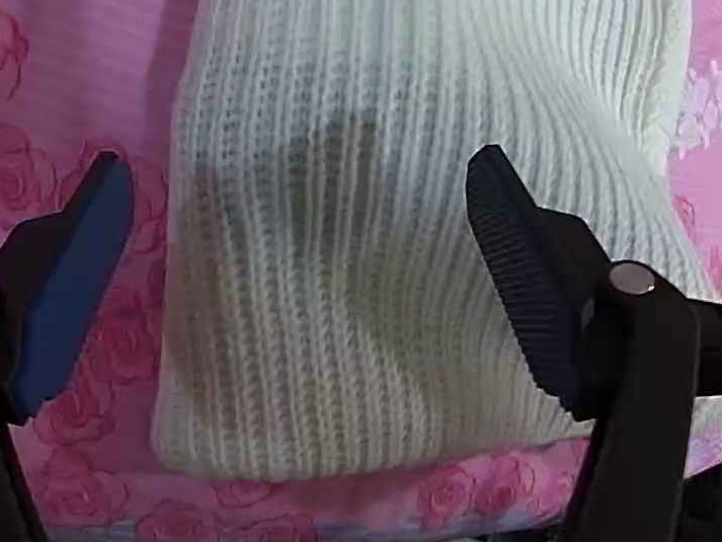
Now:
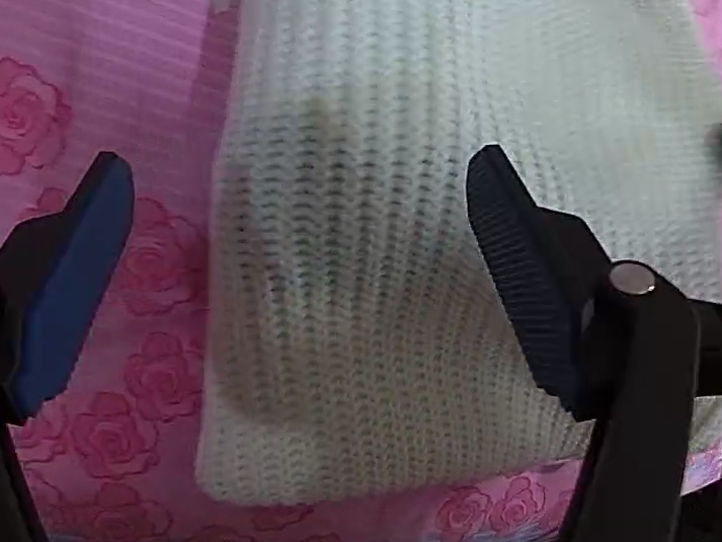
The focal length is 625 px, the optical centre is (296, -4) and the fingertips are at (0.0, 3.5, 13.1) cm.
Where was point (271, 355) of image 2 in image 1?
[232, 315]
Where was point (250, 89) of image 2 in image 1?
[215, 26]
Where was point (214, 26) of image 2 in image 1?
out of view
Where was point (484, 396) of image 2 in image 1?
[468, 368]
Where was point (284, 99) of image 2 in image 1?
[248, 37]
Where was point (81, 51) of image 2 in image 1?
out of view
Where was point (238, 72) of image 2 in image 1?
[203, 7]
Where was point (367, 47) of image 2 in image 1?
out of view
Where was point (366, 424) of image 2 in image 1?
[336, 394]
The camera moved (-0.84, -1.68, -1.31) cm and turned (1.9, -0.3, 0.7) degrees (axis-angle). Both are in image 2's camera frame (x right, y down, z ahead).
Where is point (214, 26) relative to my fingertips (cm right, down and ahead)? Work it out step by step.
Match in image 1: out of view, so can't triangulate
Depth: about 23.7 cm
Right of the camera = (x - centre x) * depth / focal length = (214 - 296) * 23.7 / 625 = -3.1 cm
Down from the camera = (y - centre y) * depth / focal length = (26 - (-4)) * 23.7 / 625 = 1.1 cm
Offset = (right, down, depth) - fingertips = (-3.1, 1.1, 23.7) - (0.0, 3.5, 13.1) = (-3.1, -2.4, 10.6) cm
Would the fingertips close on that exact spot? no
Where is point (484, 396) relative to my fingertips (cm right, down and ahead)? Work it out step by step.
Match in image 1: (468, 368)
Lens distortion: too large to triangulate
Depth: about 15.6 cm
Right of the camera: about 5.7 cm
Down from the camera: about 12.2 cm
Offset = (right, down, depth) - fingertips = (5.7, 12.2, 15.6) - (0.0, 3.5, 13.1) = (5.7, 8.7, 2.5) cm
Would the fingertips close on that exact spot? no
